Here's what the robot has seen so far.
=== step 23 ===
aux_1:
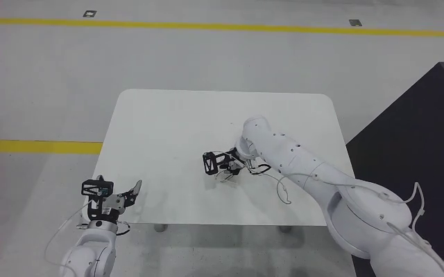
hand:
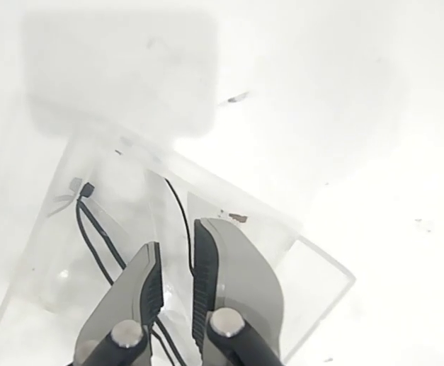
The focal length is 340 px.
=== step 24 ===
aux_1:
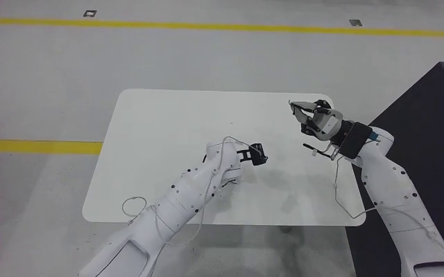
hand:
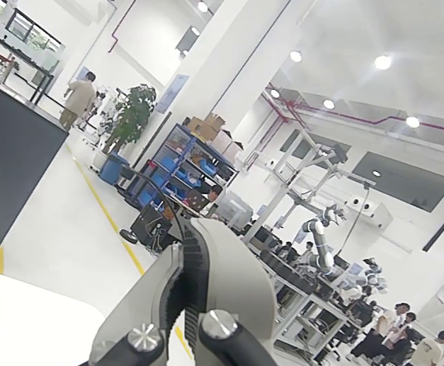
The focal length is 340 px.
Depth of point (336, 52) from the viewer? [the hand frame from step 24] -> 6.490 m
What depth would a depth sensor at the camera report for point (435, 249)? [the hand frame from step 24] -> 6.241 m
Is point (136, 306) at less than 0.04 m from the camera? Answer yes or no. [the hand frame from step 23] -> no
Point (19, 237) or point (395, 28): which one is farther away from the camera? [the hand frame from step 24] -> point (395, 28)
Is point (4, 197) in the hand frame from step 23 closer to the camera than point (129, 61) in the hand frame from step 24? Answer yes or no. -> yes
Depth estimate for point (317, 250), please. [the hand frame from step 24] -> 4.498 m
